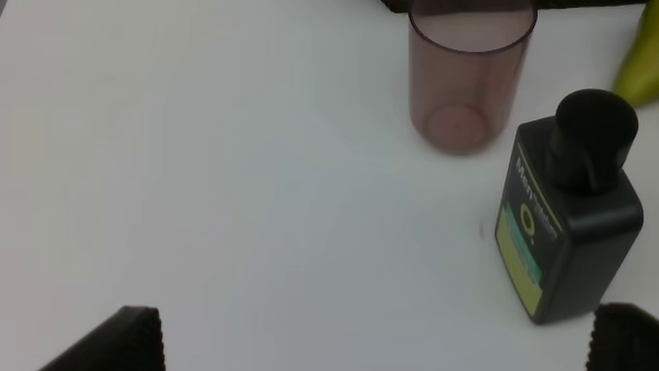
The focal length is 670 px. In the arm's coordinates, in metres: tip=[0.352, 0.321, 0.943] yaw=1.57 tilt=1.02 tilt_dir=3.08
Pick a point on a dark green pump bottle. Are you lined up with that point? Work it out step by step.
Dark green pump bottle: pixel (569, 210)
Where the gripper would land if it went straight down: below the picture
Gap right in the picture: about 0.092 m
Gap up in the picture: about 0.092 m
Picture right, in the arm's axes = (cos(yaw), sin(yaw)) = (cos(1.57), sin(1.57)) = (0.001, 1.000)
Picture up, in the arm's axes = (-sin(yaw), cos(yaw)) = (-1.000, 0.001)
Move = gap right * picture right + gap up * picture up = 0.092 * (0.001, 1.000) + 0.092 * (-1.000, 0.001) = (-0.092, 0.092) m
Target = tip + move = (0.352, 0.321) + (-0.092, 0.092) = (0.260, 0.413) m
Distance to move = sqrt((-0.092)^2 + 0.092^2) = 0.130 m
Lined up (within 0.02 m)? 0.130 >= 0.02, so no
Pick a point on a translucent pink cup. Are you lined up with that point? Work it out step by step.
Translucent pink cup: pixel (471, 61)
Where the gripper would land if it went straight down: below the picture
Gap right in the picture: about 0.067 m
Gap up in the picture: about 0.189 m
Picture right, in the arm's axes = (cos(yaw), sin(yaw)) = (cos(1.57), sin(1.57)) = (0.001, 1.000)
Picture up, in the arm's axes = (-sin(yaw), cos(yaw)) = (-1.000, 0.001)
Move = gap right * picture right + gap up * picture up = 0.067 * (0.001, 1.000) + 0.189 * (-1.000, 0.001) = (-0.189, 0.067) m
Target = tip + move = (0.352, 0.321) + (-0.189, 0.067) = (0.163, 0.388) m
Distance to move = sqrt((-0.189)^2 + 0.067^2) = 0.201 m
Lined up (within 0.02 m)? 0.201 >= 0.02, so no
